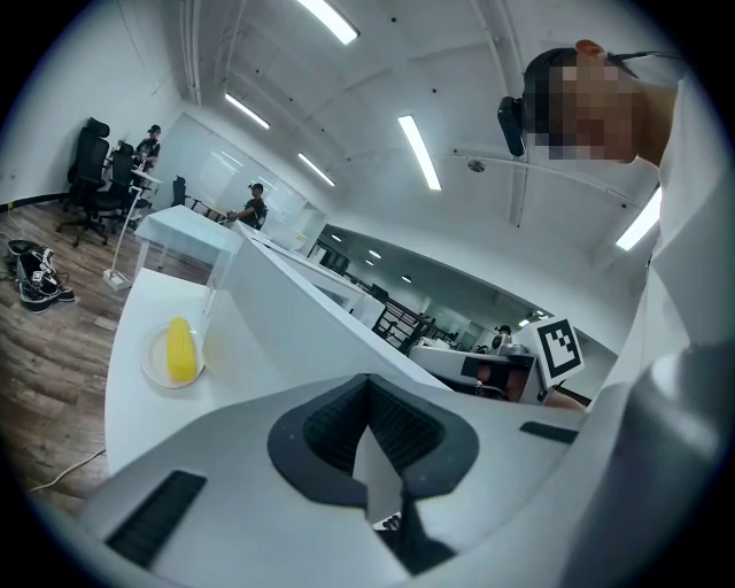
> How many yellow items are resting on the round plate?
Just one
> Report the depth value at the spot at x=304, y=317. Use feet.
about 0.5 ft
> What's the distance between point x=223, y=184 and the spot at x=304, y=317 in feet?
about 17.9 ft
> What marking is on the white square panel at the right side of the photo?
It has a black and white blocky square marker printed on it.
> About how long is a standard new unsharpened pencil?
A standard new pencil is about 19 centimetres (7.5 inches) long.
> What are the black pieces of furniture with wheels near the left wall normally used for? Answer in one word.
Sitting
